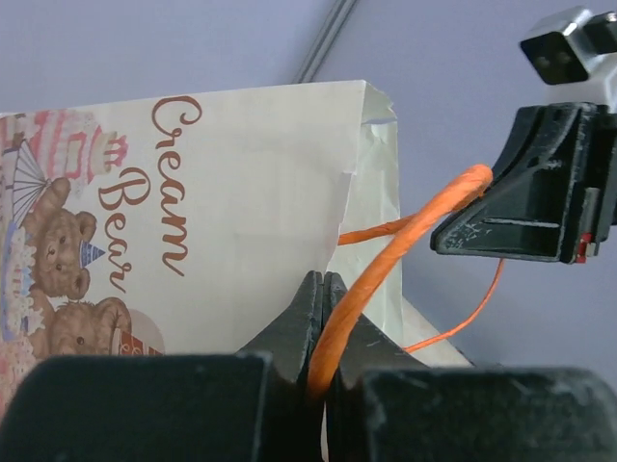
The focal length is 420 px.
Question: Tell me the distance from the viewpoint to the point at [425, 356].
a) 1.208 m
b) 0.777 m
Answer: b)

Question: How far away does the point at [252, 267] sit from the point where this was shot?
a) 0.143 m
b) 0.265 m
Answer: a)

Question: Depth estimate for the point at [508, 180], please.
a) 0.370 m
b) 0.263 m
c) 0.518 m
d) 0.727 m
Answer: b)

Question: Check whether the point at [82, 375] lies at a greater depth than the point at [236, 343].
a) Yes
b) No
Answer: b)

